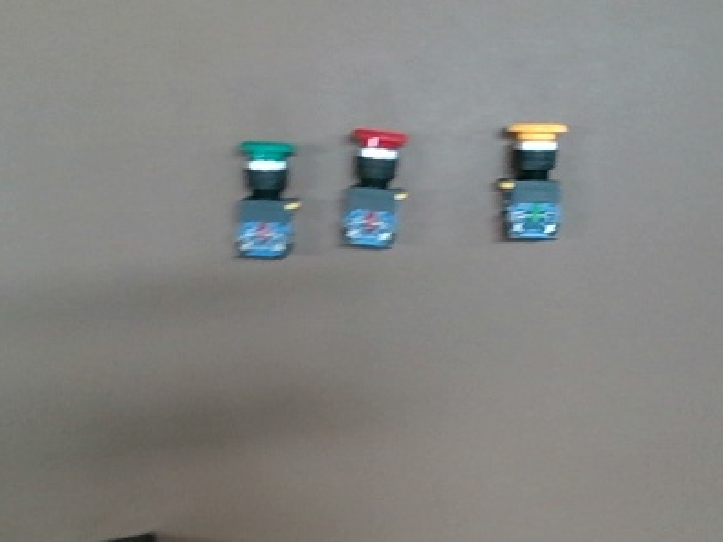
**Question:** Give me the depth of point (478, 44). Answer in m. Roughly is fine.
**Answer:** 0.49 m

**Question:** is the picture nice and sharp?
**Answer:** no, it's rather blurry and the fine details are smeared.

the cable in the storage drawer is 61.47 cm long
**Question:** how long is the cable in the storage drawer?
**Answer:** 61.47 cm

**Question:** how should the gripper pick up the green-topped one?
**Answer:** grip it gently by its dark body

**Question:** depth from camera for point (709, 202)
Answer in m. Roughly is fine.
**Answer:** 0.50 m

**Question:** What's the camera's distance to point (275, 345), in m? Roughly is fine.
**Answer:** 0.52 m

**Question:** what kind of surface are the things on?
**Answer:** a plain greyish-brown surface

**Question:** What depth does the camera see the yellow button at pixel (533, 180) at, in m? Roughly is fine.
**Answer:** 0.49 m

